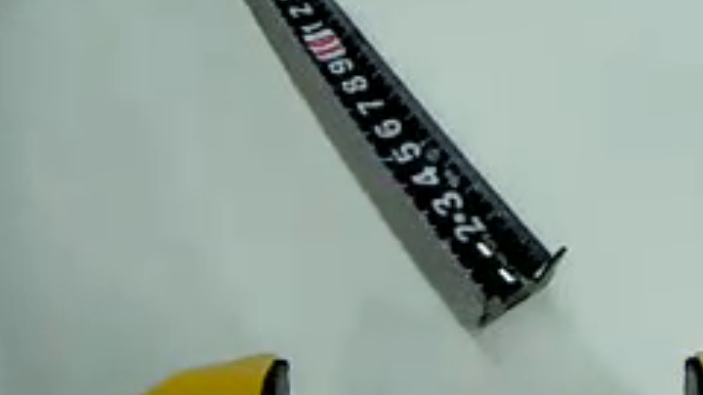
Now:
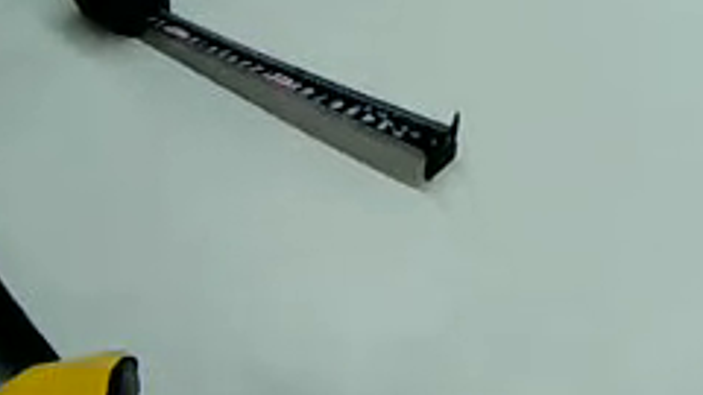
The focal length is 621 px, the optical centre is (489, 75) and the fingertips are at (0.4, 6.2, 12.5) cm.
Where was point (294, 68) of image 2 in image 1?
[353, 29]
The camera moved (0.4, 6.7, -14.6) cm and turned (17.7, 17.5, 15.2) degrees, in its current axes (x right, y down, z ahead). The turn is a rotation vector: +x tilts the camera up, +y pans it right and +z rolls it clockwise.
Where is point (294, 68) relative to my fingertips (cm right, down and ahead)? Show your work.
Same point in image 1: (353, 29)
Lens distortion: small
Corrected for the turn = (353, 29) rotated by (-17.7, -17.5, -15.2) degrees = (143, 303)
Parallax in y = 303 - 68 = 235 px
Pixels from centre = 303 - 75 = 228 px
Depth = (focal length * move down - pixels from centre * move ahead) / parallax = (621 * 6.7 - 228 * (-14.6)) / 235 = (4160.7 - (-3328.8)) / 235 = 7489.5 / 235 = 31.9 cm
Right of the camera: about -10.4 cm
Down from the camera: about -0.4 cm
Offset = (right, down, depth) - fingertips = (-10.4, -0.4, 31.9) - (0.4, 6.2, 12.5) = (-10.8, -6.6, 19.4) cm
Would the fingertips close on that exact spot? no
